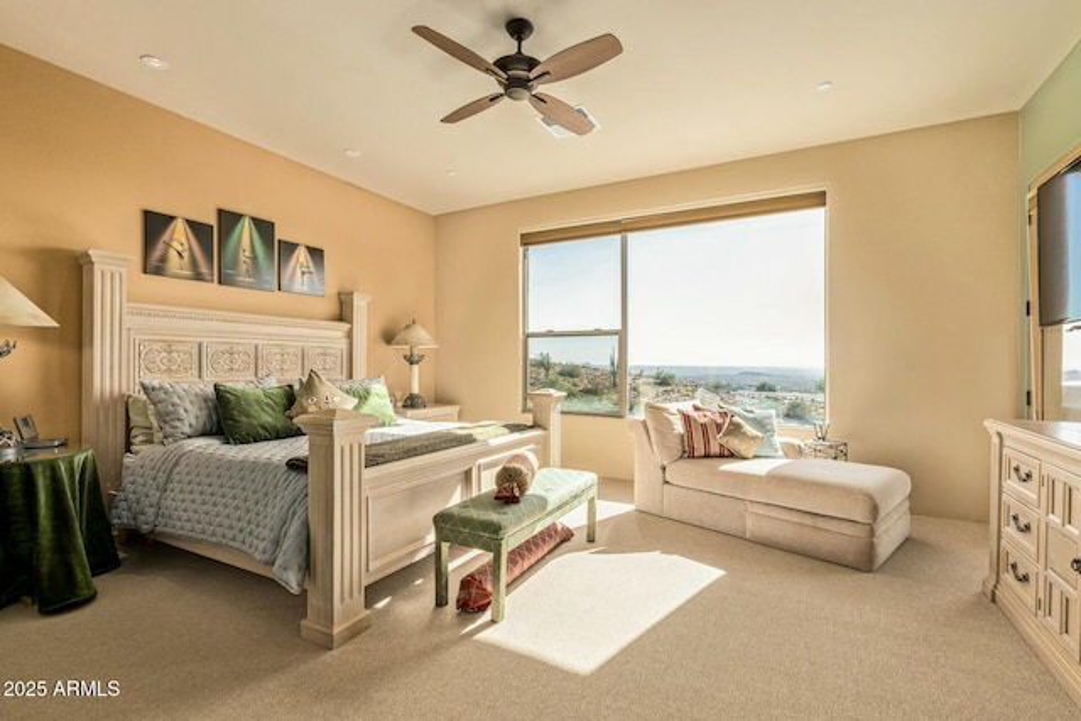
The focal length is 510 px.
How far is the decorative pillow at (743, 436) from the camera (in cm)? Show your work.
Edge pixels: (723, 428), (758, 449)
Actual size ≈ 28.5 cm
Size in pixels = sqrt((758 - 723)^2 + (449 - 428)^2) = 41 px
Depth = focal length * actual size / size in pixels = 510 * 28.5 / 41 = 354.5 cm
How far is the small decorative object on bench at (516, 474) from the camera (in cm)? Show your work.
Edge pixels: (530, 452), (499, 501)
Actual size ≈ 29.0 cm
Size in pixels = sqrt((530 - 499)^2 + (501 - 452)^2) = 58 px
Depth = focal length * actual size / size in pixels = 510 * 29.0 / 58 = 255.0 cm
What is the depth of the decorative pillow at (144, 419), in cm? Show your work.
Edge pixels: (137, 393), (141, 450)
Actual size ≈ 33.9 cm
Size in pixels = sqrt((141 - 137)^2 + (450 - 393)^2) = 57 px
Depth = focal length * actual size / size in pixels = 510 * 33.9 / 57 = 303.3 cm
